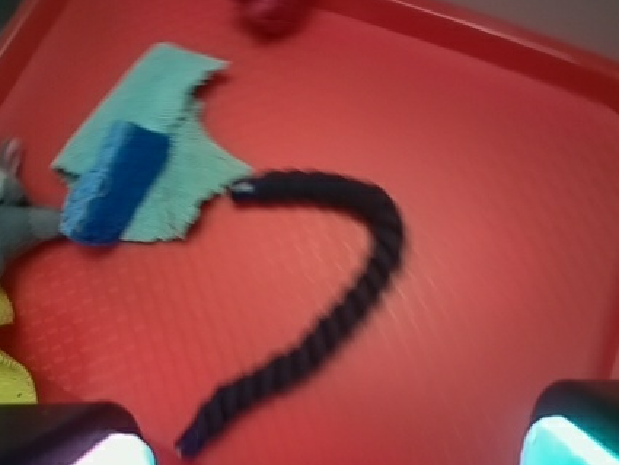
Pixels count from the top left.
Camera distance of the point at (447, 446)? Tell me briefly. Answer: The camera is 22.7 centimeters from the point at (447, 446).
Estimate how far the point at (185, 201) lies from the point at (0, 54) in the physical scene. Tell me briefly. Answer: Around 17.0 centimeters.
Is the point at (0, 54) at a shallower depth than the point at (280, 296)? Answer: no
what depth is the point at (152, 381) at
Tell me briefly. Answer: 24.6 centimeters or so.
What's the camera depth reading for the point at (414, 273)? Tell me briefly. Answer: Its depth is about 25.2 centimeters.
